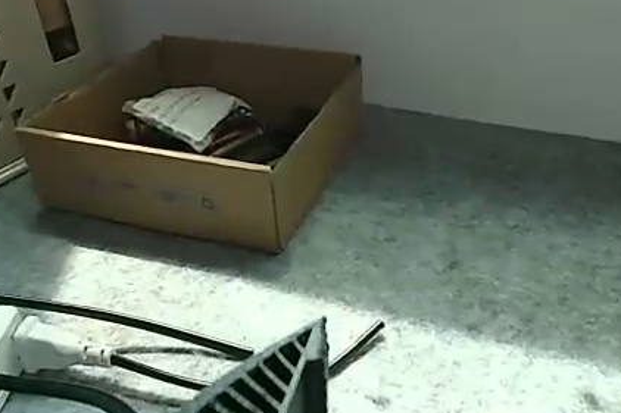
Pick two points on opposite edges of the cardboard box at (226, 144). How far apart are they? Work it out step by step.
True size ~ 17.6 cm
Endpoints: (27, 125), (342, 155)
Apparent size = sqrt((342 - 27)**2 + (155 - 125)**2) = 316 px
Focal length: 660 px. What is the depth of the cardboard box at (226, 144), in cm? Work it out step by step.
Depth = focal length * true size / apparent size = 660 * 17.6 / 316 = 36.8 cm
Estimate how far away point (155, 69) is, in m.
0.457
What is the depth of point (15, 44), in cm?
39.8
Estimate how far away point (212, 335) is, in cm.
29.6
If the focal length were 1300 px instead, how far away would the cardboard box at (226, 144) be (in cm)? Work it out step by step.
Depth = focal length * true size / apparent size = 1300 * 17.6 / 316 = 72.4 cm
